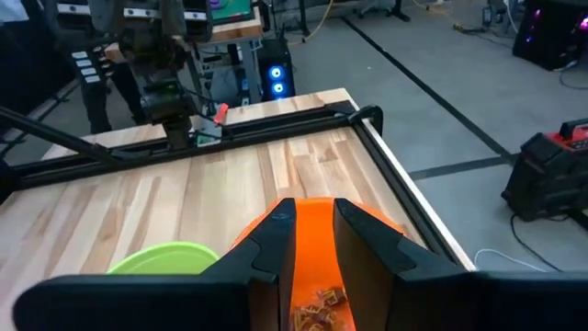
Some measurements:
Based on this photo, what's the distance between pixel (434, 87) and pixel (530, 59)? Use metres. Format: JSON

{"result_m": 1.12}

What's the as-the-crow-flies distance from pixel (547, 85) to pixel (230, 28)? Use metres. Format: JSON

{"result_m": 2.48}

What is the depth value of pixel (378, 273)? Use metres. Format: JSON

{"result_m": 0.07}

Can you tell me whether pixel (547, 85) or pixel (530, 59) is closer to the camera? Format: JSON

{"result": "pixel (547, 85)"}

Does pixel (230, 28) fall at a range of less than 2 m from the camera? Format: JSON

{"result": true}

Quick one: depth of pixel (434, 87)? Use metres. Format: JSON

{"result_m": 2.53}

